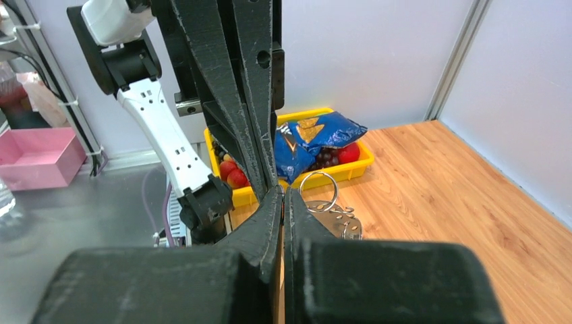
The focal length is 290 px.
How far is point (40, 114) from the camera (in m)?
0.77
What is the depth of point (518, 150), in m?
0.72
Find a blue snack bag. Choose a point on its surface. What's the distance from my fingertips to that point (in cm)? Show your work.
Where the fingertips would meet: at (271, 195), depth ~ 14.9 cm
Blue snack bag: at (324, 131), depth ~ 67.5 cm
Forward = object depth - fingertip depth = 67.5 - 14.9 = 52.6 cm
Right of the fingertips ~ 10.3 cm
Down from the fingertips ~ -8.6 cm
Straight-line distance = sqrt(forward**2 + right**2 + down**2) = sqrt(52.6**2 + 10.3**2 + (-8.6)**2) = 54.3 cm
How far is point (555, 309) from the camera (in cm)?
49.9
